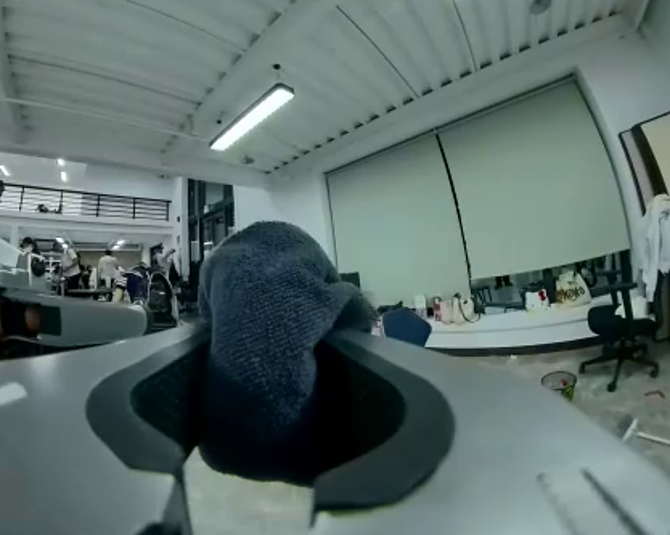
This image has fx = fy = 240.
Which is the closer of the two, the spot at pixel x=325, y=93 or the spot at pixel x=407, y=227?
The spot at pixel x=325, y=93 sits closer.
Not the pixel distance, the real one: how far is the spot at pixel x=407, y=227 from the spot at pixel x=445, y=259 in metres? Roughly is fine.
I get 0.6 m.
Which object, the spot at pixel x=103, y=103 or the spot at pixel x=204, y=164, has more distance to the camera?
the spot at pixel x=204, y=164
